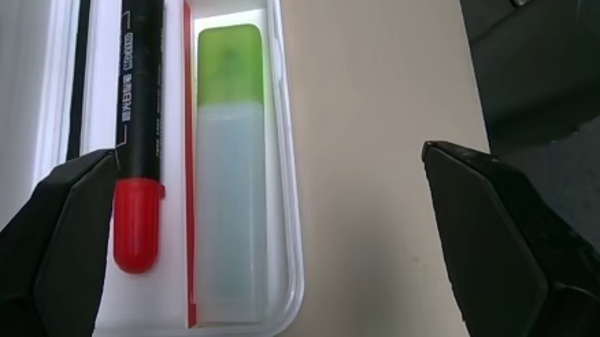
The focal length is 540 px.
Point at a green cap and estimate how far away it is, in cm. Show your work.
Pixel: (230, 50)
Edges: (198, 66), (262, 64)
Size in pixels = sqrt((262 - 198)**2 + (66 - 64)**2) = 64 px
Real size ~ 2.6 cm
Distance = focal length * real size / size in pixels = 540 * 2.6 / 64 = 21.9 cm
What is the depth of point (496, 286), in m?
0.09
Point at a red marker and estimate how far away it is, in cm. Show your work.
Pixel: (139, 102)
Edges: (116, 124), (160, 126)
Size in pixels = sqrt((160 - 116)**2 + (126 - 124)**2) = 44 px
Real size ~ 1.7 cm
Distance = focal length * real size / size in pixels = 540 * 1.7 / 44 = 20.9 cm
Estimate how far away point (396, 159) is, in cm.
20.3
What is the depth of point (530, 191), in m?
0.09
